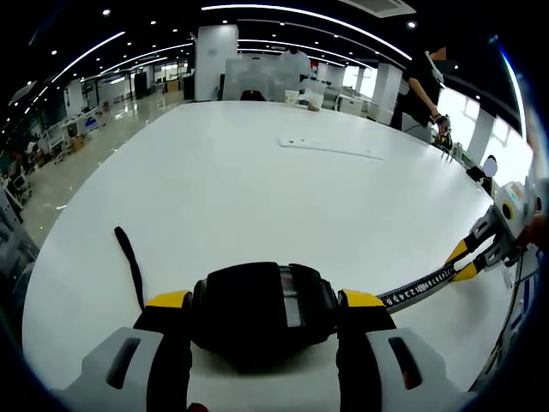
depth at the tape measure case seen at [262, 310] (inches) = 3
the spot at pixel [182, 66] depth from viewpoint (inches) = 135
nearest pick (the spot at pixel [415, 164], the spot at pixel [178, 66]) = spot at pixel [415, 164]
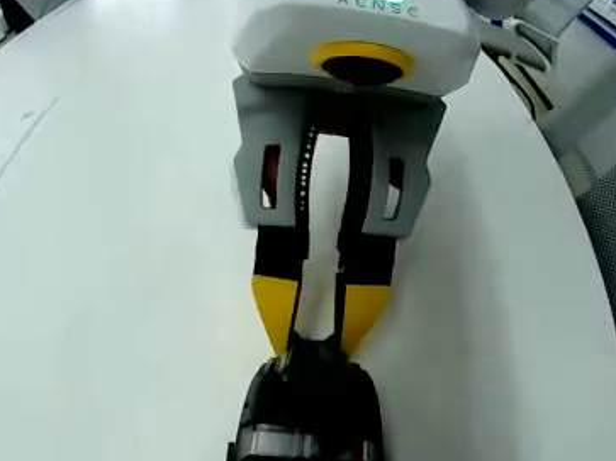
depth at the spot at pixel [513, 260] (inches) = 9
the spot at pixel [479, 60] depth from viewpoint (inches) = 17
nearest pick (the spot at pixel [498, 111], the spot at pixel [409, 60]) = spot at pixel [409, 60]
